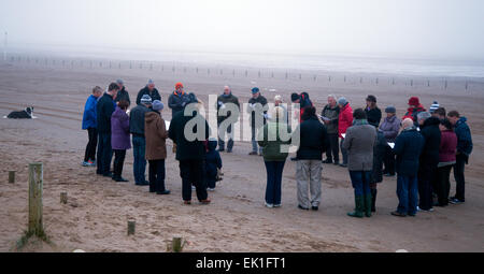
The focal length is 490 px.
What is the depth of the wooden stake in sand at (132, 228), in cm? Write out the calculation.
Opposite edges: (131, 220), (131, 235)
Actual size ≈ 20.9 cm
Size in pixels = 235 - 220 = 15 px
Depth = focal length × actual size / size in pixels = 490 × 20.9 / 15 = 682.7 cm
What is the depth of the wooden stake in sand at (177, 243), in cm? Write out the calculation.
Opposite edges: (177, 236), (177, 252)
Actual size ≈ 19.3 cm
Size in pixels = 252 - 236 = 16 px
Depth = focal length × actual size / size in pixels = 490 × 19.3 / 16 = 591.1 cm
